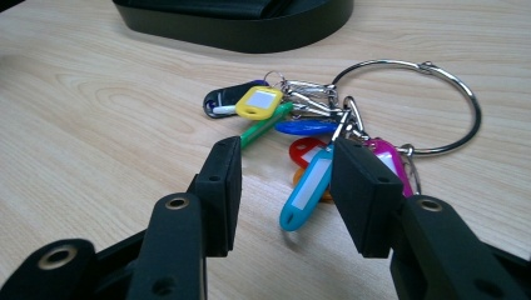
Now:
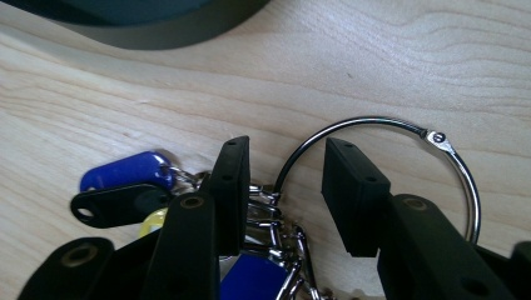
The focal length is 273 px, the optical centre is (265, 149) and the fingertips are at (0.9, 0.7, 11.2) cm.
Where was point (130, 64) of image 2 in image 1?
[254, 58]
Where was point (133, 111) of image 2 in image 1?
[251, 72]
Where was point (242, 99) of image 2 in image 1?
[312, 65]
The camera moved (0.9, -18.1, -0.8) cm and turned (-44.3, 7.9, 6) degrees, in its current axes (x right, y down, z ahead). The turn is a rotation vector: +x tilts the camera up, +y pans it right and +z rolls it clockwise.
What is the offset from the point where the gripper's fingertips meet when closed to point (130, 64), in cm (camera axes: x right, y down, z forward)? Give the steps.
Same point in image 1: (254, 58)
Lens distortion: small
Without the rotation = (254, 58) rotated by (44.3, -7.9, -6) degrees = (139, -385)
Disparity in y = -385 − 64 = -449 px
Pixels from centre = -385 − 149 = -534 px
Depth = (focal length × move down − pixels from centre × move ahead) ÷ disparity = (273 × (-18.1) − (-534) × (-0.8)) ÷ (-449) = (-4941.3 − 427.2) ÷ (-449) = -5368.5 ÷ (-449) = 12.0 cm
Right of the camera = (x − centre x) × depth ÷ focal length = (130 − 265) × 12.0 ÷ 273 = -5.9 cm
Down from the camera = (y − centre y) × depth ÷ focal length = (64 − 149) × 12.0 ÷ 273 = -3.7 cm
From the fingertips = (right, down, depth) − fingertips = (-5.9, -3.7, 12.0) − (0.9, 0.7, 11.2) = (-6.8, -4.4, 0.8) cm
Between the fingers? no
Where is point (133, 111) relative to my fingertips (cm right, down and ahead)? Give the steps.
Same point in image 1: (251, 72)
Lens distortion: small
Without the rotation = (251, 72) rotated by (44.3, -7.9, -6) degrees = (143, -327)
Disparity in y = -327 − 111 = -438 px
Pixels from centre = -327 − 149 = -476 px
Depth = (focal length × move down − pixels from centre × move ahead) ÷ disparity = (273 × (-18.1) − (-476) × (-0.8)) ÷ (-438) = (-4941.3 − 380.8) ÷ (-438) = -5322.1 ÷ (-438) = 12.2 cm
Right of the camera = (x − centre x) × depth ÷ focal length = (133 − 265) × 12.2 ÷ 273 = -5.9 cm
Down from the camera = (y − centre y) × depth ÷ focal length = (111 − 149) × 12.2 ÷ 273 = -1.7 cm
From the fingertips = (right, down, depth) − fingertips = (-5.9, -1.7, 12.2) − (0.9, 0.7, 11.2) = (-6.8, -2.4, 1.0) cm
Between the fingers? no
